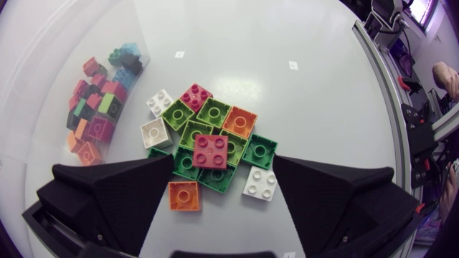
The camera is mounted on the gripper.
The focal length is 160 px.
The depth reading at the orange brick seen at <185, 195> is 15.6 cm.
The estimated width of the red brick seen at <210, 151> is 3.1 cm.
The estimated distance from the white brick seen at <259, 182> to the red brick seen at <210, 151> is 6.2 cm.
